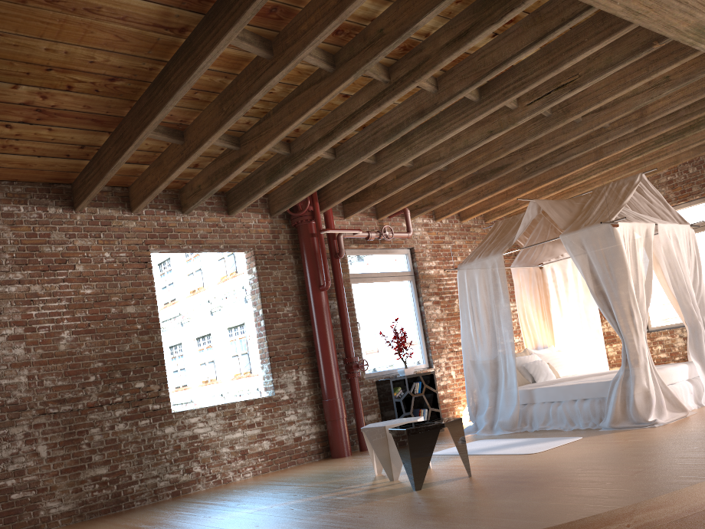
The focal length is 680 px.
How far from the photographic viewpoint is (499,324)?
8.04 m

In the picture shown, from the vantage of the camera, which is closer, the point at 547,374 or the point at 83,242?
the point at 83,242

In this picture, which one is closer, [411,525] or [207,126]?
[411,525]

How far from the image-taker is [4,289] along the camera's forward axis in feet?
21.6

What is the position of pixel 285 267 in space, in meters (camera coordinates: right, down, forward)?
(-0.84, 0.05, 8.57)

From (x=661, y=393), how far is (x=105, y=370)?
223 inches

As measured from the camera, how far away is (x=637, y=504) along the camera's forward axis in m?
3.69

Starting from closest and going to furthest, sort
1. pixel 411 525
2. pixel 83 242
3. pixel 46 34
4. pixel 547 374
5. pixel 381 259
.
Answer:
pixel 411 525 → pixel 46 34 → pixel 83 242 → pixel 547 374 → pixel 381 259

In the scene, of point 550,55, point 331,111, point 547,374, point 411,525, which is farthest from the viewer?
point 547,374

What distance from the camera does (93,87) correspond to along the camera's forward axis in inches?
214

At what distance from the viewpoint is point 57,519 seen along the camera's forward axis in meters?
6.35

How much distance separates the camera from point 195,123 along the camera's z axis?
6.25 m

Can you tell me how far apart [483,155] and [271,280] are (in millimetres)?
2983

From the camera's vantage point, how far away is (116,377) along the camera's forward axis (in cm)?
700

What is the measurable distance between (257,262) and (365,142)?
2154mm

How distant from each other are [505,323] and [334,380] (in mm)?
2185

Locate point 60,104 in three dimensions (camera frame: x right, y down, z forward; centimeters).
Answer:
(-232, -125, 558)

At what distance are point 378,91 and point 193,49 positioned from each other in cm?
176

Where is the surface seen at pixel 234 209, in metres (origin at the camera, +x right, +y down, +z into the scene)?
(-1.39, -0.64, 8.12)

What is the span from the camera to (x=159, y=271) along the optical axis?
121 ft

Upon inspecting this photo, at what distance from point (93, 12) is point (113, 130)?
5.77ft

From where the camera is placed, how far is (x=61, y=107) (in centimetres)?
563

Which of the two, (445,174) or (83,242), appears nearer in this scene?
(83,242)
